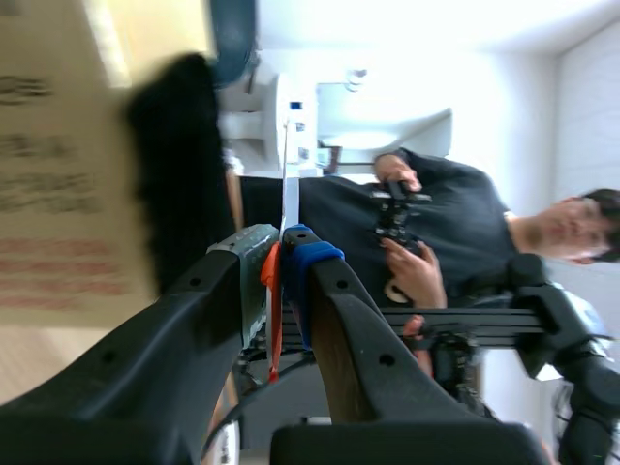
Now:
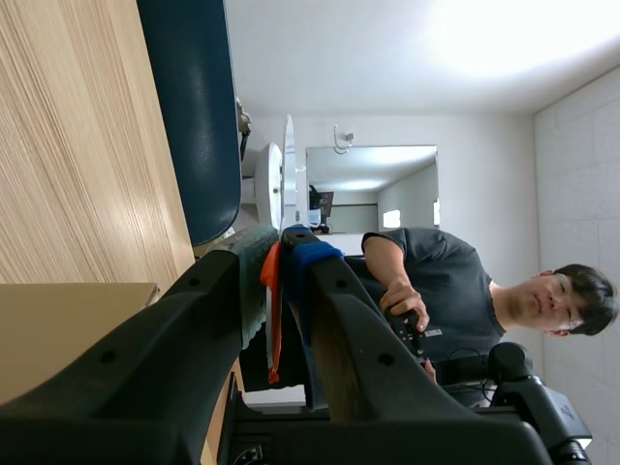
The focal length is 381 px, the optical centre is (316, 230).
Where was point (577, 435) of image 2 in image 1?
[598, 334]
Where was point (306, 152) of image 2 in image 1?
[317, 88]
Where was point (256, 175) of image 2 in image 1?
[263, 109]
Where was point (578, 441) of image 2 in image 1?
[598, 340]
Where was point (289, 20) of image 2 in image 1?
out of view
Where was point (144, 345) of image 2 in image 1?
on the gripper
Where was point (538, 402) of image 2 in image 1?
[558, 304]
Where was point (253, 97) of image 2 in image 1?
[263, 24]
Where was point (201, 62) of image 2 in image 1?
out of view
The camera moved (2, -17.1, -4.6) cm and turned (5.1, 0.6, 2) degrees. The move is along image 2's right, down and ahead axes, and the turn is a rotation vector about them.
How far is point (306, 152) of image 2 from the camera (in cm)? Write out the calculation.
In image 1: (317, 88)
Lens distortion: small
With the camera's turn undone = (317, 88) rotated by (-5.1, -0.6, -2) degrees = (309, 126)
Disparity in y = 126 - 152 = -26 px
Pixels from centre = 126 - 230 = -104 px
Depth = (focal length * move down - pixels from centre * move ahead) / disparity = (381 * (-17.1) - (-104) * (-4.6)) / (-26) = (-6515.1 - 478.4) / (-26) = -6993.5 / (-26) = 269.0 cm
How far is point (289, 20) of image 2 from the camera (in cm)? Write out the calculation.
In image 1: out of view, so can't triangulate
Depth ~ 157.1 cm
